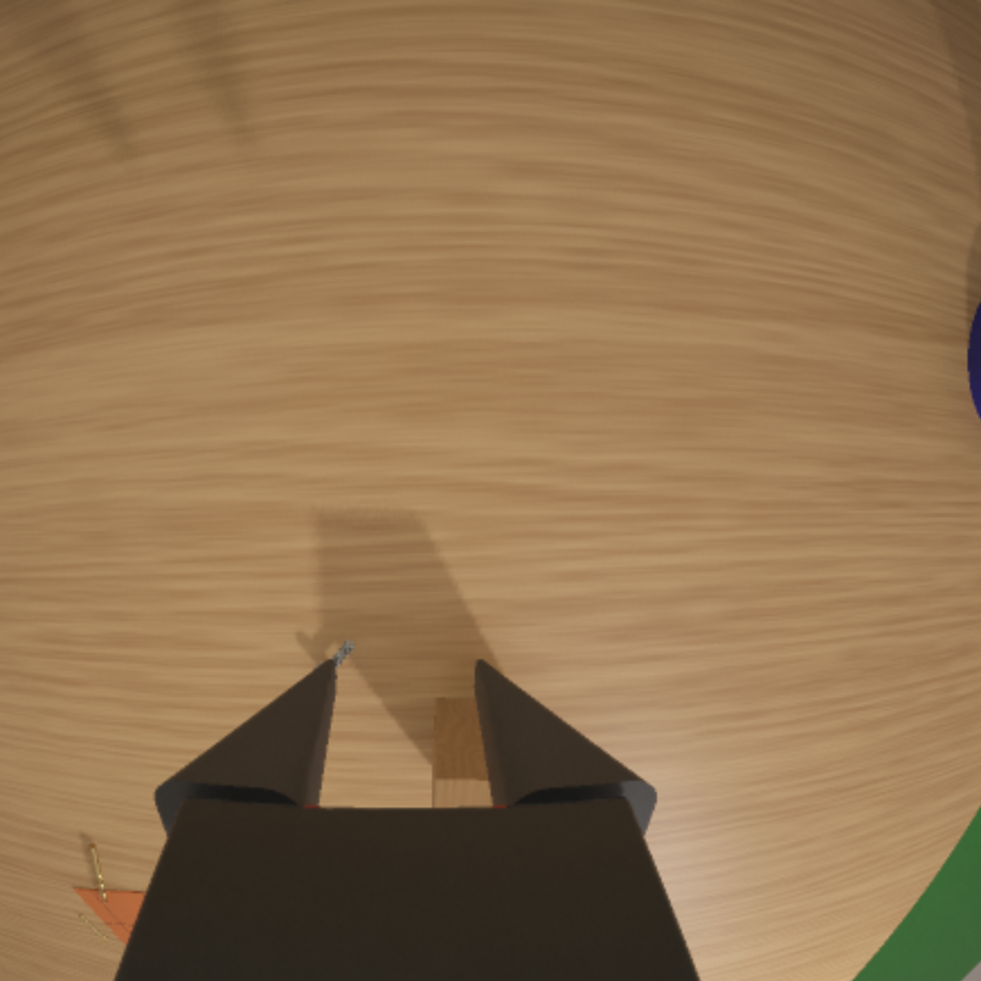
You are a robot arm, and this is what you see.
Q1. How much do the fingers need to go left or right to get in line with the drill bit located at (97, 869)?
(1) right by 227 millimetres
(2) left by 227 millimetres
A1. 2

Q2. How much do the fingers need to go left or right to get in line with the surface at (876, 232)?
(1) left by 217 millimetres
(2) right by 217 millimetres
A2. 2

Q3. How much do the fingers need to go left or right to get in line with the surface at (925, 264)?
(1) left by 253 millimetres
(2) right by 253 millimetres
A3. 2

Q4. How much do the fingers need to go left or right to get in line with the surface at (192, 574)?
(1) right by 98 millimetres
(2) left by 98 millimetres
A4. 2

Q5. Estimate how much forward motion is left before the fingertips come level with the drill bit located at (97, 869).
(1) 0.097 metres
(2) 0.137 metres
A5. 1

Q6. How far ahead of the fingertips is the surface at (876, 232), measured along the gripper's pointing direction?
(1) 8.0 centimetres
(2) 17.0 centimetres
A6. 1

